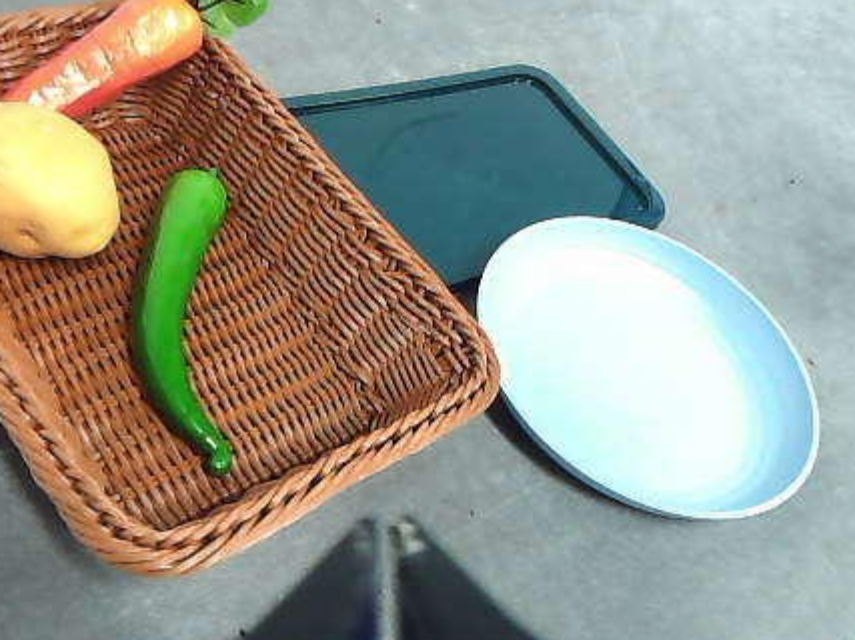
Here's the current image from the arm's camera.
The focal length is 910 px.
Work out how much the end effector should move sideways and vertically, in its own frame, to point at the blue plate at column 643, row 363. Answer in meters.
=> right: 0.146 m / down: 0.110 m
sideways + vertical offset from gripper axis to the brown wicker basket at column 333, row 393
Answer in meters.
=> left: 0.026 m / down: 0.091 m
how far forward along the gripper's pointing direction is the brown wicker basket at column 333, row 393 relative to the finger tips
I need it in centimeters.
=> 28.1 cm
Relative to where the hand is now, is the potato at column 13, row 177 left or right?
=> left
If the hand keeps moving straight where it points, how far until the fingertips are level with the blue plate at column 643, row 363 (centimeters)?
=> 37.1 cm
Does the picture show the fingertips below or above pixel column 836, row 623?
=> above
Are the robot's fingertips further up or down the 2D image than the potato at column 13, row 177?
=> down
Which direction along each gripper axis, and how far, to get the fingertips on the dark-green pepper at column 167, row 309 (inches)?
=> left: 3.8 in / down: 1.8 in / forward: 10.6 in
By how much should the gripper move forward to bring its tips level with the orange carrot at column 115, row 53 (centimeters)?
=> 35.4 cm
